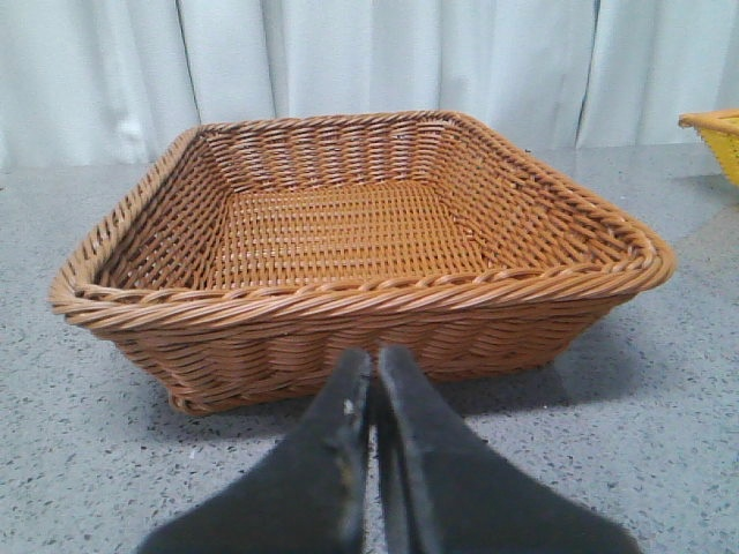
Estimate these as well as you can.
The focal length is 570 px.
Is the gap between the fingertips and the empty brown wicker basket at pixel x=348, y=294 smaller than 12 cm? Answer yes or no.
Answer: Yes.
